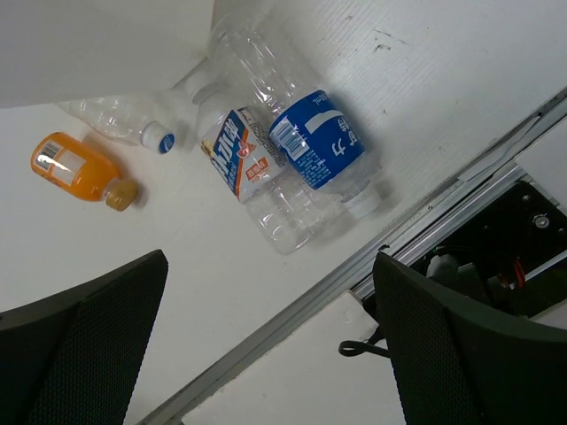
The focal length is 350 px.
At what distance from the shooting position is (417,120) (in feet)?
1.02

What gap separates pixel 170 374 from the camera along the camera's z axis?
56.8 cm

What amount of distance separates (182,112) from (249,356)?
1.096 ft

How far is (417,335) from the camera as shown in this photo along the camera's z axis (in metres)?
0.10

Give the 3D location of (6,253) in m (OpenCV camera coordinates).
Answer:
(-0.518, 0.067, 0.641)

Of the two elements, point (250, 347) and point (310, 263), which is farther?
point (250, 347)

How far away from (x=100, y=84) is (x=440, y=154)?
309 mm

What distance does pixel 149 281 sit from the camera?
0.428ft

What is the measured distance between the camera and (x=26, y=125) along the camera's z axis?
1.675ft

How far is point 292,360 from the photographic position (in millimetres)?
452

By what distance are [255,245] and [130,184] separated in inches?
7.32

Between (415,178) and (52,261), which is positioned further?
(52,261)

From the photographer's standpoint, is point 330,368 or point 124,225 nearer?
point 330,368

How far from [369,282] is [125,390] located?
1.003 ft

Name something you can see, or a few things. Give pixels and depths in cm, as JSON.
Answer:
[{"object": "orange bottle", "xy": [75, 169], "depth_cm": 41.9}]

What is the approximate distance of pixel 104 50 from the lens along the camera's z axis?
0.27m

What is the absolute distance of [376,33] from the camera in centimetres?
30.1

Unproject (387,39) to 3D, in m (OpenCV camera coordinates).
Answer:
(0.090, -0.155, 0.298)
